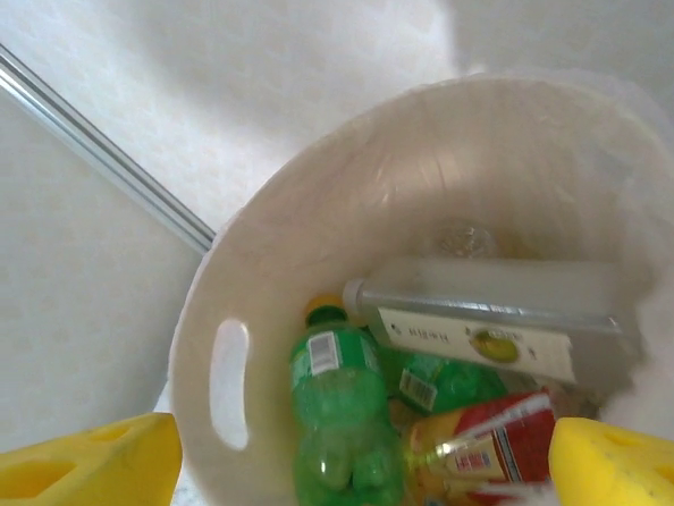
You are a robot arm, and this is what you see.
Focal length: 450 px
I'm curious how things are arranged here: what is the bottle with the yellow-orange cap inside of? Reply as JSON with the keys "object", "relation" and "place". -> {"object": "bottle with the yellow-orange cap", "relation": "in", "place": "bin"}
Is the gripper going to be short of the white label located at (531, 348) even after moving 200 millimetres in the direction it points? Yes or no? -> no
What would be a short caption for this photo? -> Empty-looking bottles in a lined bin
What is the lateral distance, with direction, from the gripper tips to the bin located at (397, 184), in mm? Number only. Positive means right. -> 23
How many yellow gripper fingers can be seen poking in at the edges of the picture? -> There are two yellow gripper fingers, one at each lower corner.
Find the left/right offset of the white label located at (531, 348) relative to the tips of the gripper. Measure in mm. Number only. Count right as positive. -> 89
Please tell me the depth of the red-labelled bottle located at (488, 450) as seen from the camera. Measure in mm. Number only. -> 240
